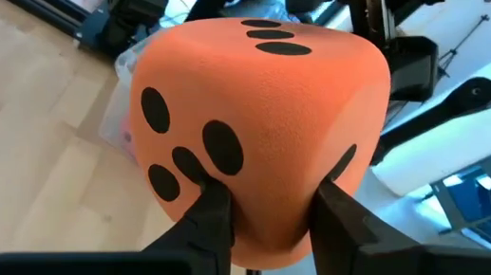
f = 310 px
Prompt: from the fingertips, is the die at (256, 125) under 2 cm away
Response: No

